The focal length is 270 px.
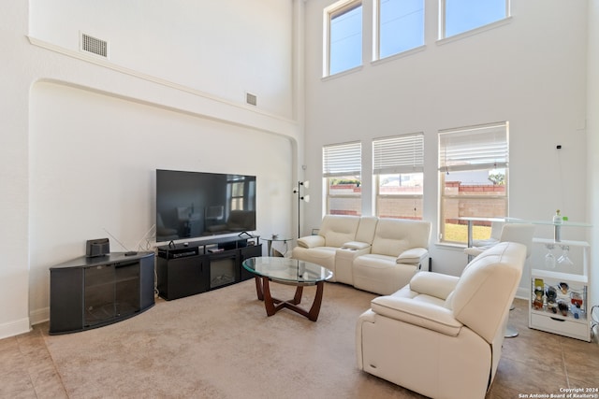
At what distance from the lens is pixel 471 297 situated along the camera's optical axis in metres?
1.62

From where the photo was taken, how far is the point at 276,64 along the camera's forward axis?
215 inches

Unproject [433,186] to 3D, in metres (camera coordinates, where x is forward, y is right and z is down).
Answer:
(4.29, 2.12, -0.21)

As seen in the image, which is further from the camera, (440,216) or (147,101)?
(440,216)

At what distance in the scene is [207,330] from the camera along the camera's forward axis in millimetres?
2705

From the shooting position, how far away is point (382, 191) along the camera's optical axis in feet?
16.1

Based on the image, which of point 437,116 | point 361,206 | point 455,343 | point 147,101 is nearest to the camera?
point 455,343

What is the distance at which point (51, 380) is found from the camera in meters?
1.95

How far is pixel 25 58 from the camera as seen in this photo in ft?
8.80

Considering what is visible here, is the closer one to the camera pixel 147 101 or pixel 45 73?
pixel 45 73

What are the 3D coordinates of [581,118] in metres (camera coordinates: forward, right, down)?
(3.20, 3.32, -0.96)

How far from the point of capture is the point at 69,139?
3111mm

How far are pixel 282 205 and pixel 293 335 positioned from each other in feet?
10.9

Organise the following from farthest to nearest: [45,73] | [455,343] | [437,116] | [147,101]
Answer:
[437,116], [147,101], [45,73], [455,343]

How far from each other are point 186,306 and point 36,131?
252 cm

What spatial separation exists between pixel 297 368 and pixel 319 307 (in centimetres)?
83

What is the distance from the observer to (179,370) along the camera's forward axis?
2.08 m

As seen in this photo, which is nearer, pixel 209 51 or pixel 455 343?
pixel 455 343

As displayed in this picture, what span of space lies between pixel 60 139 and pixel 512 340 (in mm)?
5111

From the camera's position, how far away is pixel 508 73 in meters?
3.67

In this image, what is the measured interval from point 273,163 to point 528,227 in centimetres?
406

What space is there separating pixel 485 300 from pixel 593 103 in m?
2.89

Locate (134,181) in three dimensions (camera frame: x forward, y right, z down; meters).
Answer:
(3.61, -2.20, -0.24)
